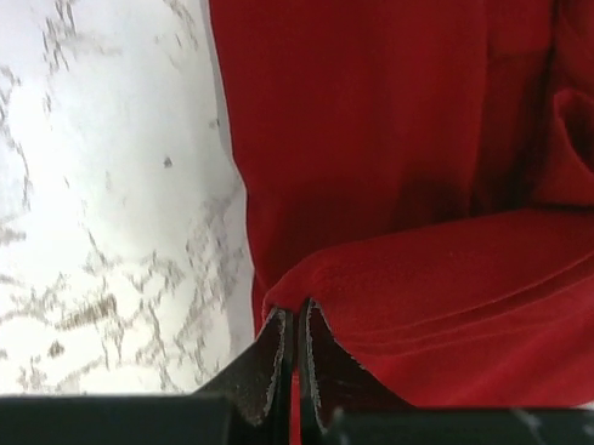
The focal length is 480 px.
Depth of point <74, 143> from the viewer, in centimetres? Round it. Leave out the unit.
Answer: 17
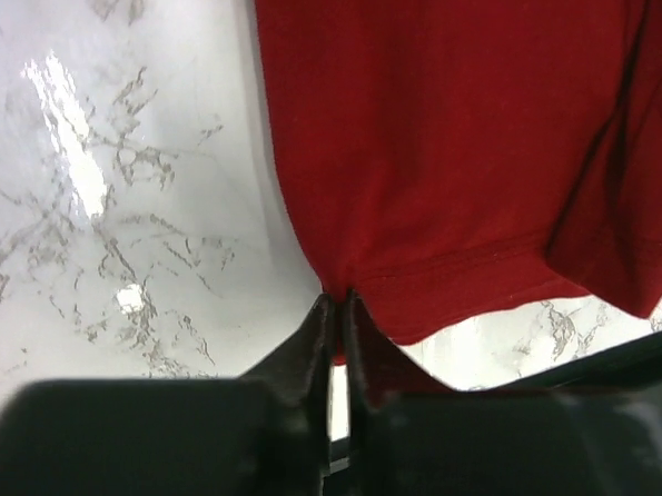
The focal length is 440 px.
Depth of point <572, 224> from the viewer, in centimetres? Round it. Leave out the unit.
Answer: 17
